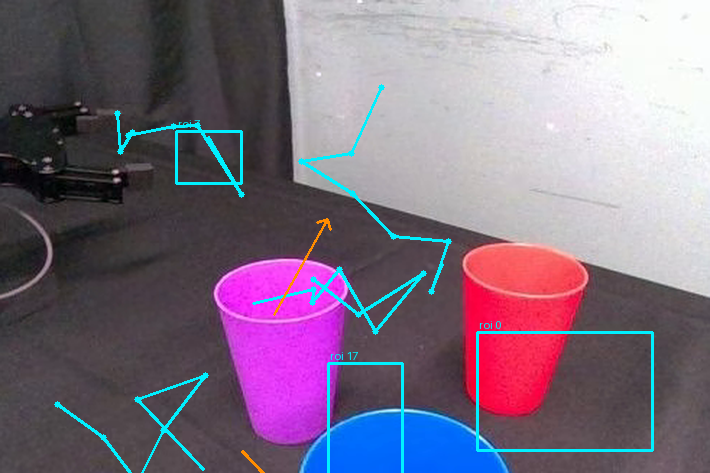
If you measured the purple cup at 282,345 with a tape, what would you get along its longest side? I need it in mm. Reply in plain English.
The length of the purple cup at 282,345 is about 96 mm.
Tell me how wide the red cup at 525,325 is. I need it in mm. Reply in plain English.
The span of the red cup at 525,325 from edge to edge is 55 mm.
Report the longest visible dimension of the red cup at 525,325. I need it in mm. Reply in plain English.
Tip to tip, the red cup at 525,325 measures about 96 mm.
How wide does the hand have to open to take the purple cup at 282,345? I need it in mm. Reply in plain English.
The width of the purple cup at 282,345 is 54 mm.
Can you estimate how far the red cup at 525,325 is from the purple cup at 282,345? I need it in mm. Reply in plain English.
The vector from the purple cup at 282,345 to the red cup at 525,325 has a length of 118 mm.
